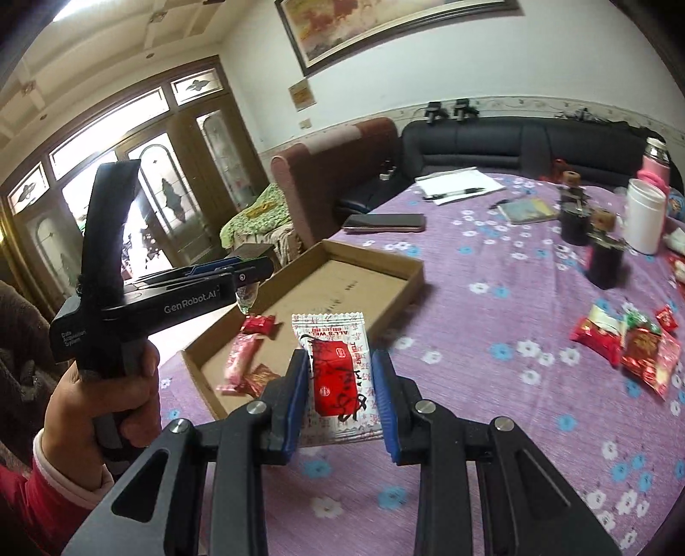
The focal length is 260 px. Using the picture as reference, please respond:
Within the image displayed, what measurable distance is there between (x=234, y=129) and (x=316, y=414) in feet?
11.918

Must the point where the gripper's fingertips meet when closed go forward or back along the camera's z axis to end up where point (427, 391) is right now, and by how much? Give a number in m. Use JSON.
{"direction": "forward", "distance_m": 0.096}

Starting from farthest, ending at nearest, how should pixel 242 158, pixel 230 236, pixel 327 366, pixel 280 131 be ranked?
pixel 242 158
pixel 280 131
pixel 230 236
pixel 327 366

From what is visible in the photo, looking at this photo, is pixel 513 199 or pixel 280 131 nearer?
pixel 513 199

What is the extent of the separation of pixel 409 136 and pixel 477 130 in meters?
0.463

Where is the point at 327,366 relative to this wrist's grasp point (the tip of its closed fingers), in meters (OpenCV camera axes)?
(-0.007, -0.001, -0.014)

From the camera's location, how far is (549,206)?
38.7 cm

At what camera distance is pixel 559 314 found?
0.738 ft

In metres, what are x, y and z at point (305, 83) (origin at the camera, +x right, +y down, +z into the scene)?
(-0.340, -1.934, 1.923)

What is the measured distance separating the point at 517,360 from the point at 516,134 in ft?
4.589

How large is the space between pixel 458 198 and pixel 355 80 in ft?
5.983

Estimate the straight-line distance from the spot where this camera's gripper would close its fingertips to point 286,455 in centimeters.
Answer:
7.0

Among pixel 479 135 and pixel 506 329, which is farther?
pixel 479 135

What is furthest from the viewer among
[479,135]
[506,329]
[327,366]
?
[479,135]

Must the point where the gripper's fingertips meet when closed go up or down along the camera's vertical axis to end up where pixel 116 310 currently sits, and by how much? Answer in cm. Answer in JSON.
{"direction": "up", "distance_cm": 2.5}

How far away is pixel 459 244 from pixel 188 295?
0.392m

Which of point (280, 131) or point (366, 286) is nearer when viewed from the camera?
point (366, 286)

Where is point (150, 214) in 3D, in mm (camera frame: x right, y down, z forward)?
(-2178, -833, 2348)

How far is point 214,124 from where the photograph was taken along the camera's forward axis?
254.6 cm

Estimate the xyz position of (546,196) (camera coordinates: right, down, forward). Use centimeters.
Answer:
(44.6, -19.7, 41.4)

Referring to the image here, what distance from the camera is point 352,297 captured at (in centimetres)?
36.7

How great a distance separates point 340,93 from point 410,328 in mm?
2274

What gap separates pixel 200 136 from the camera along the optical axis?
2.473 meters

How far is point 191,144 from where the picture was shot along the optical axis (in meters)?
2.434

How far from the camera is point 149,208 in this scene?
7.601 ft

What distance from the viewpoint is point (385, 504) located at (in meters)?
0.151

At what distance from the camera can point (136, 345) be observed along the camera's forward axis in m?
0.110
